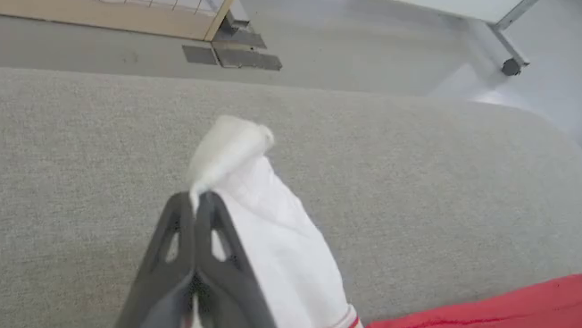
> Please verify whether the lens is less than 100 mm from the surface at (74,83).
No
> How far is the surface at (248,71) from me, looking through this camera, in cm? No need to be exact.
Roughly 98 cm
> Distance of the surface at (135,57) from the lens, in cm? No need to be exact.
Roughly 82 cm
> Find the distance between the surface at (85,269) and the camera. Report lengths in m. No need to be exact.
Roughly 0.21 m
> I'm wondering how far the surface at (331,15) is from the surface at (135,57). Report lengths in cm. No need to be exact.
Roughly 68 cm
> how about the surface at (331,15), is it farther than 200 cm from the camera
No
